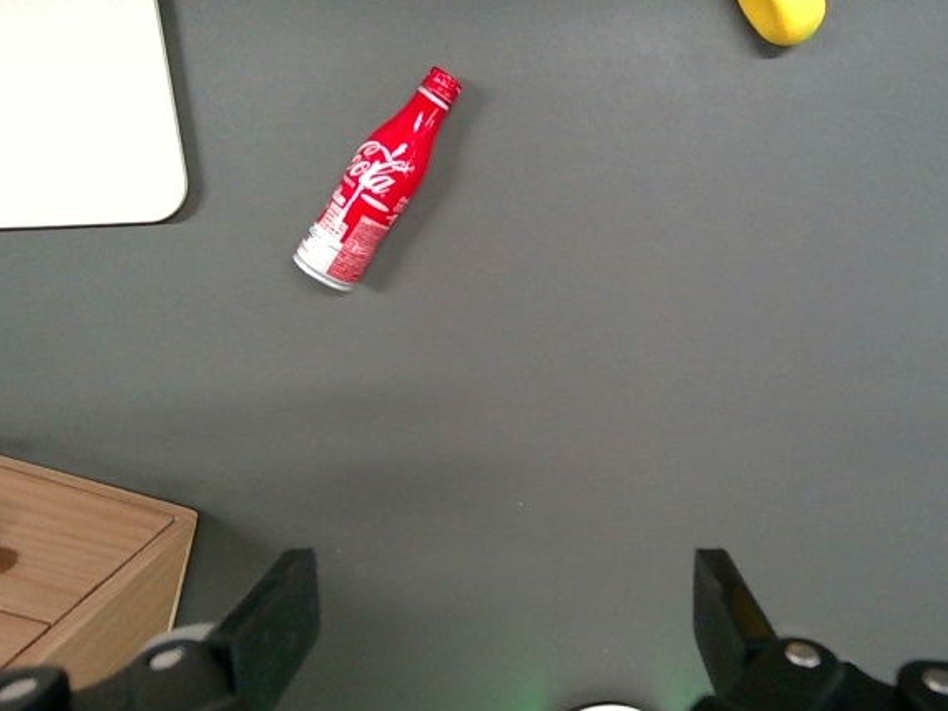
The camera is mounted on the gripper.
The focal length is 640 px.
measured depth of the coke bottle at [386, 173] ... 47.8 centimeters.
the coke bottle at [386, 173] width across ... 5.0 centimeters.
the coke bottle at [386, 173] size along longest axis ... 18.5 centimeters.
